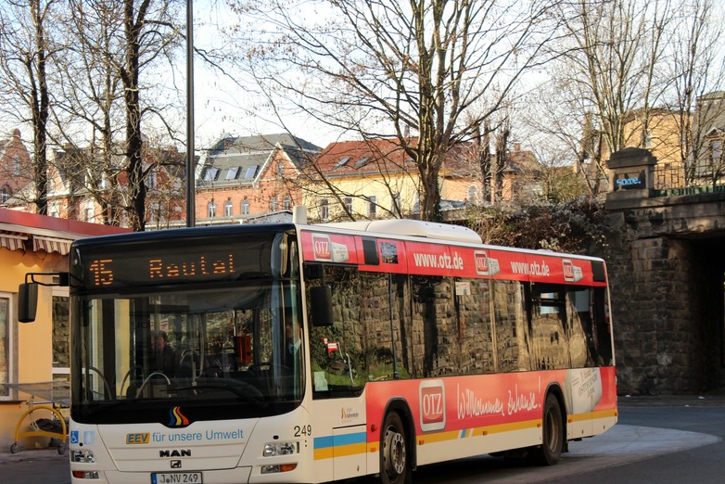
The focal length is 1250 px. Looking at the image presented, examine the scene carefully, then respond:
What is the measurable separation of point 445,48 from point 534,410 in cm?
1438

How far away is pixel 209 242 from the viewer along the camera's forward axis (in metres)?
12.0

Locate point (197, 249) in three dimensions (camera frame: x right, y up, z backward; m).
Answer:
(-1.60, -0.08, -12.03)

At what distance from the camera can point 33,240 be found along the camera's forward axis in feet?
62.7

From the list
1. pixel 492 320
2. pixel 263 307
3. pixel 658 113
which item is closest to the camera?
pixel 263 307

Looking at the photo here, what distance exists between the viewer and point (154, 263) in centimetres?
1214

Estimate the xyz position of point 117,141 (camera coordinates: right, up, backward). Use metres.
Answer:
(-6.66, 2.73, -33.75)

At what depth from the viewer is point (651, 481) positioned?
47.0 ft

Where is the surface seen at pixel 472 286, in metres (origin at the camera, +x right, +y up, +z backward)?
(1.37, -0.56, -15.53)

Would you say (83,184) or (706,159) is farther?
(706,159)

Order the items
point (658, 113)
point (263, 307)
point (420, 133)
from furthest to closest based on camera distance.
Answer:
1. point (658, 113)
2. point (420, 133)
3. point (263, 307)

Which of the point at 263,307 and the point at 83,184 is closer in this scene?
the point at 263,307

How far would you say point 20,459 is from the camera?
1764 cm

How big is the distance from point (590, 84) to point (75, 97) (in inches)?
880

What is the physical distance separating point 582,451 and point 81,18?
38.1ft

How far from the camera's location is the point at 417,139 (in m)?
30.6

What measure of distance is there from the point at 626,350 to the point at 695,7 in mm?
14764

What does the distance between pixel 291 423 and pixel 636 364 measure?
28487mm

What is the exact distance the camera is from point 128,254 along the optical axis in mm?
12244

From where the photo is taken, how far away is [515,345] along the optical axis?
16452 mm

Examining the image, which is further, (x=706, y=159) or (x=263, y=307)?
(x=706, y=159)

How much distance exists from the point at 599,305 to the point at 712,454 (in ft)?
9.55

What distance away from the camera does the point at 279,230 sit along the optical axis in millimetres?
11942
